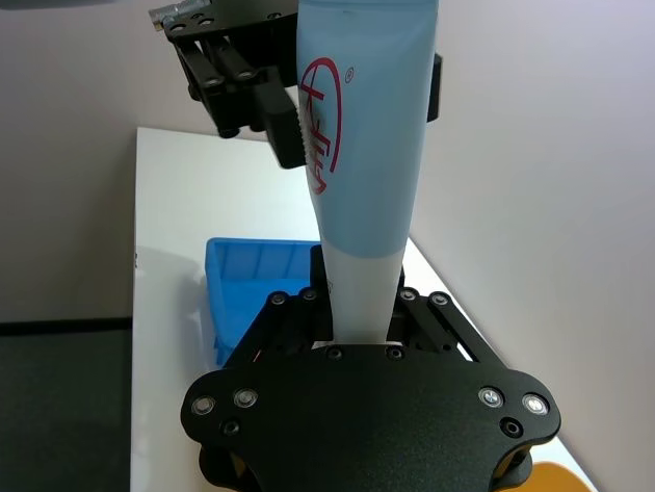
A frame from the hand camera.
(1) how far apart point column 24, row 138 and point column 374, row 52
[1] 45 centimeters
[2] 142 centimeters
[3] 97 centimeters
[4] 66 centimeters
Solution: 3
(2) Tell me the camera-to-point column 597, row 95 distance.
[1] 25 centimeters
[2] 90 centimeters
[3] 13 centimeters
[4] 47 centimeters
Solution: 4
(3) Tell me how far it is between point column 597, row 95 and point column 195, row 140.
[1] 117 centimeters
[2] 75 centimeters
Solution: 2
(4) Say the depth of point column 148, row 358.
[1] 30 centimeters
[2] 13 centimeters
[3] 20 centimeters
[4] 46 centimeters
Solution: 4
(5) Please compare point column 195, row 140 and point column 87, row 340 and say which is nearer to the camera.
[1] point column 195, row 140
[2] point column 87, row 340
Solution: 1
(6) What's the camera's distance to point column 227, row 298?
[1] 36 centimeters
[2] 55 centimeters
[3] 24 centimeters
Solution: 2
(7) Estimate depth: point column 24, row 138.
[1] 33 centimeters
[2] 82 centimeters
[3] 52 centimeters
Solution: 2
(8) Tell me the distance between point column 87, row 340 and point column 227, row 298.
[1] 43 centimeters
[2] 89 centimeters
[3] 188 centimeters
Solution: 2
